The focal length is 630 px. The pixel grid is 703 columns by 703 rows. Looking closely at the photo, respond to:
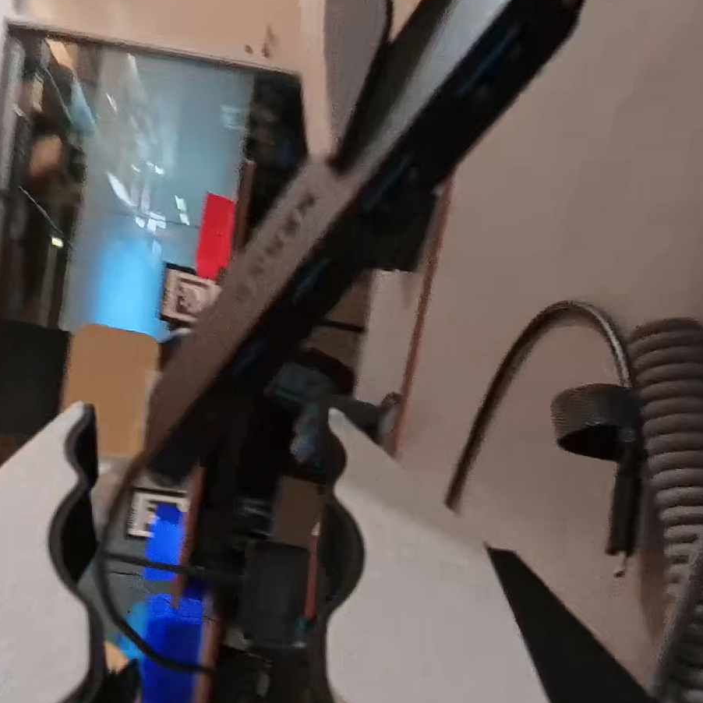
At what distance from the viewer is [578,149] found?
314 mm

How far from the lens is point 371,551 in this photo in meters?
0.09

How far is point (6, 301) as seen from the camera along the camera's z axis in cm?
369.3

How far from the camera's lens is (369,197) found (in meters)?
0.11

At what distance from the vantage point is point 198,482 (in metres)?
1.62

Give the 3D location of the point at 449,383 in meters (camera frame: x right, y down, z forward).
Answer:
(0.050, 0.024, 0.389)

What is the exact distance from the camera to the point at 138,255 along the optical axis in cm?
386.1

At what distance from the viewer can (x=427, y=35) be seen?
114 millimetres

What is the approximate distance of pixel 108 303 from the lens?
380.1cm

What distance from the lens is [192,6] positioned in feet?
13.23
